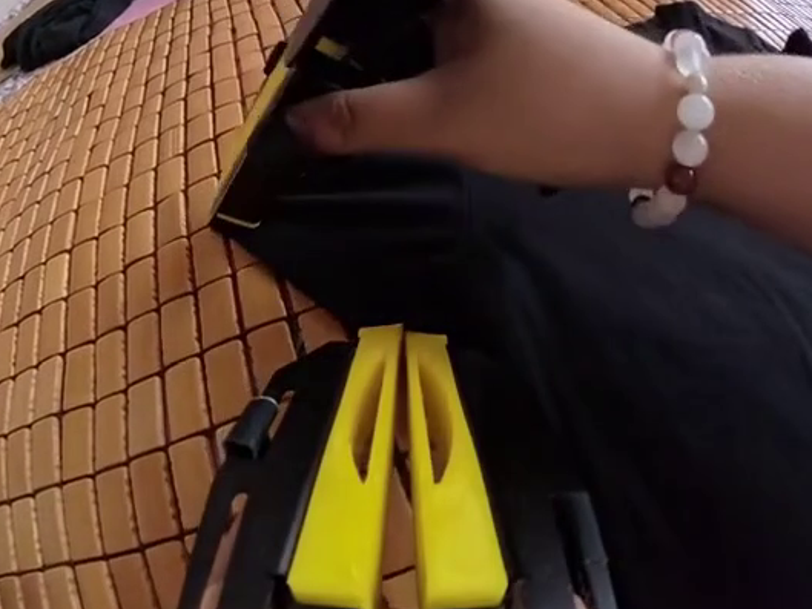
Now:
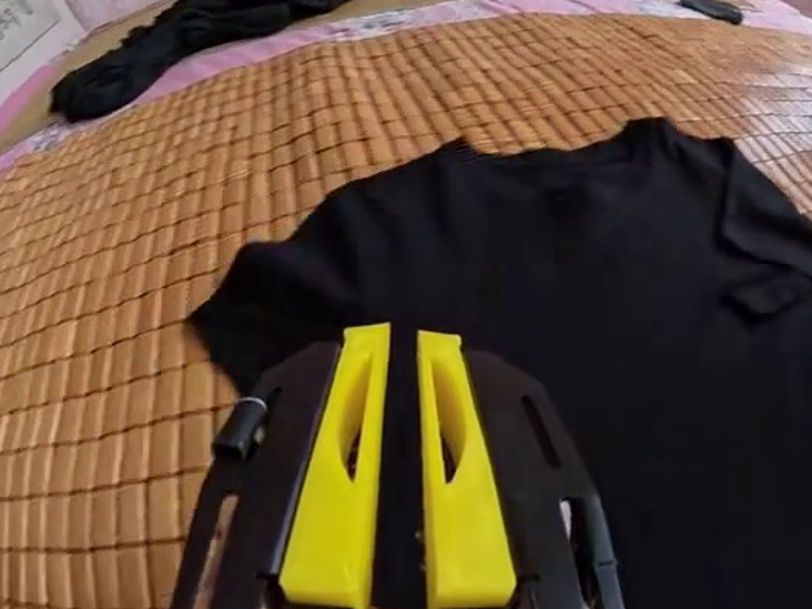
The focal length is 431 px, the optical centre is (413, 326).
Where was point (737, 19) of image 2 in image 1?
out of view
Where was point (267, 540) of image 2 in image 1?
on the gripper
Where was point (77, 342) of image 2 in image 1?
[75, 272]
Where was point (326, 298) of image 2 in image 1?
[414, 160]
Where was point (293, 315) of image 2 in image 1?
[373, 185]
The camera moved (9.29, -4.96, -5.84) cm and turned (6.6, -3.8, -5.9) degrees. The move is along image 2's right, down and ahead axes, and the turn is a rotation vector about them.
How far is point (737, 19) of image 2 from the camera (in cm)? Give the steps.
Match in image 1: out of view, so can't triangulate
Depth by eye ≈ 71.6 cm
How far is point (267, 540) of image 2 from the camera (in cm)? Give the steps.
Match in image 1: it moves with the camera, so can't triangulate
Depth by eye ≈ 6.5 cm
